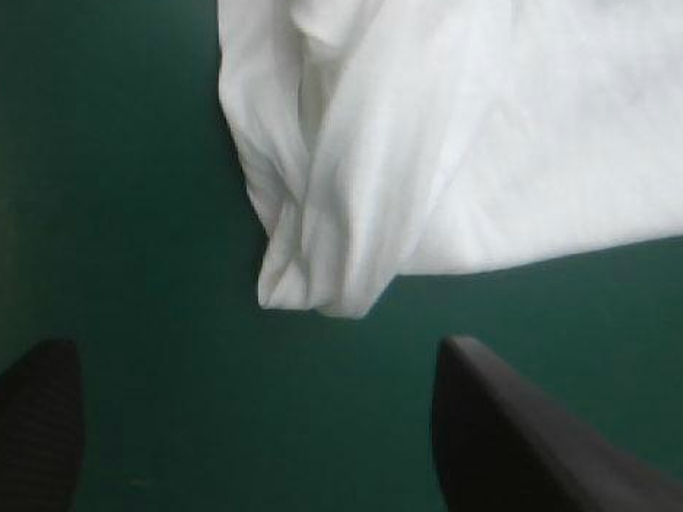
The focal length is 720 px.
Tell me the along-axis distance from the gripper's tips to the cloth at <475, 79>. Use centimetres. ~10 cm
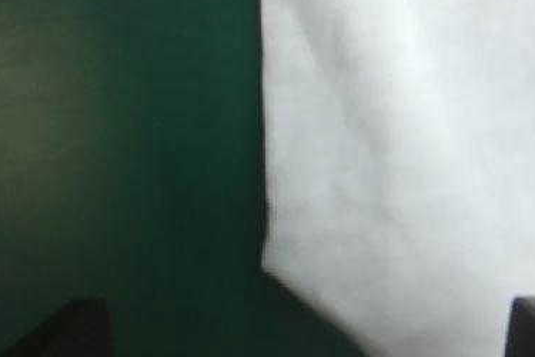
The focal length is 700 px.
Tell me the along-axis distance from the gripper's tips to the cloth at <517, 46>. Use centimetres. ~4 cm
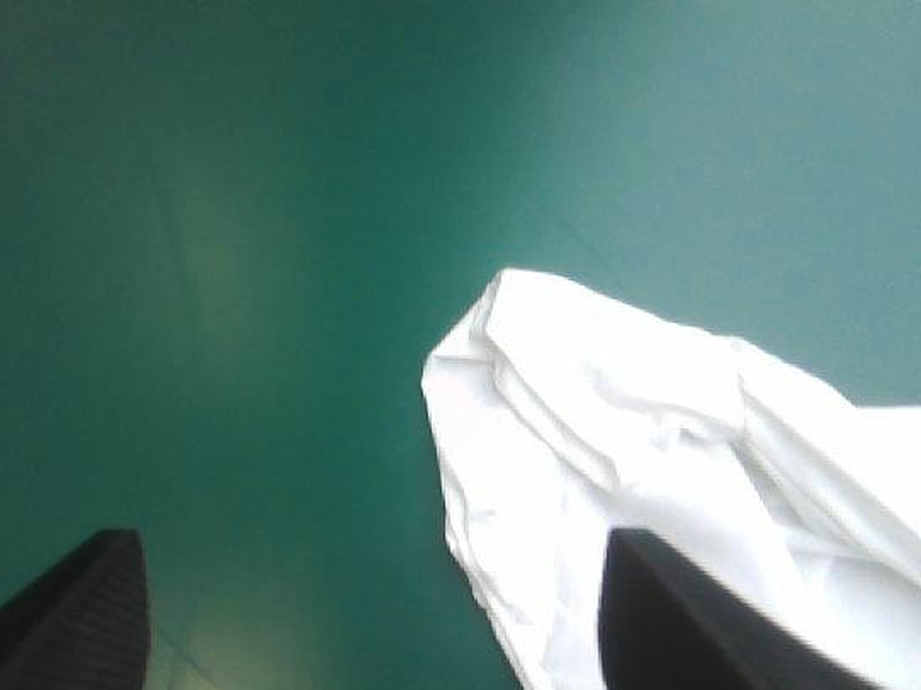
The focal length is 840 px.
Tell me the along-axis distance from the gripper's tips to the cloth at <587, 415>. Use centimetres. ~25 cm
